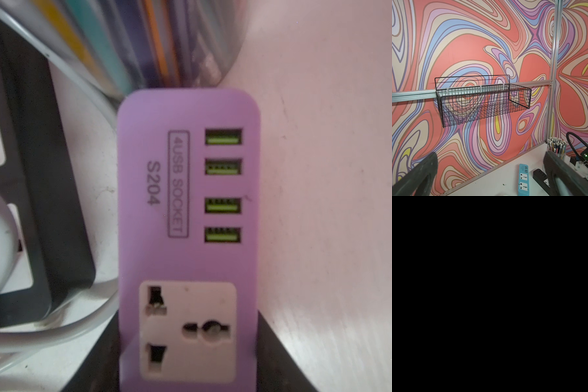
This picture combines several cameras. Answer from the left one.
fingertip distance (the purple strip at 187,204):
5.5 cm
